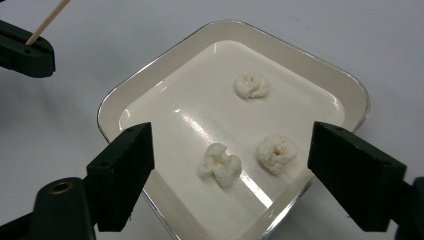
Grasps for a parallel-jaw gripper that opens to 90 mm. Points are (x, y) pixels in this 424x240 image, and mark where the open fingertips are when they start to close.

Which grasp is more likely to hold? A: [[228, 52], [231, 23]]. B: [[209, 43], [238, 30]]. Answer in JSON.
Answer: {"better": "A", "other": "finger_hits_object"}

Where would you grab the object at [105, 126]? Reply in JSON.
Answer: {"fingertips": [[322, 117], [379, 143]]}

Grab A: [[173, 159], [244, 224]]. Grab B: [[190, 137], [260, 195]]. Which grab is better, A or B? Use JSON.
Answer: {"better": "B", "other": "slips"}

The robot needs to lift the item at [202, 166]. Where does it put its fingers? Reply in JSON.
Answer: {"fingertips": [[191, 150], [254, 182]]}

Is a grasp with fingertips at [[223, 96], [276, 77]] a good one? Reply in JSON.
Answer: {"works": true}

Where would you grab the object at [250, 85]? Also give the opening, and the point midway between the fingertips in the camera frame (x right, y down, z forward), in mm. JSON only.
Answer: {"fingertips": [[222, 89], [282, 87]], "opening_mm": 47, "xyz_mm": [32, -25, 172]}

